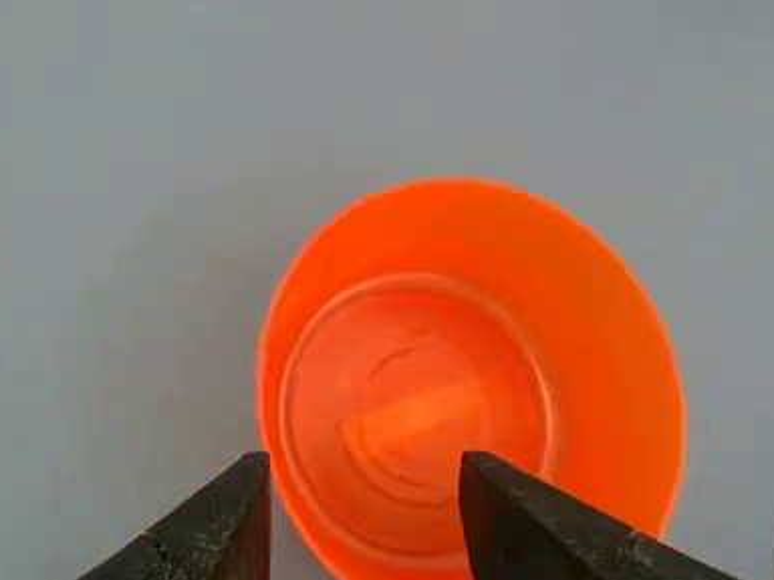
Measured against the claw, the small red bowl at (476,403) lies right.
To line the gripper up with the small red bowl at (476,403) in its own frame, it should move 40 mm to the right and 21 mm down.
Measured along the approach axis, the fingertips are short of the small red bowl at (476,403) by 83 mm.
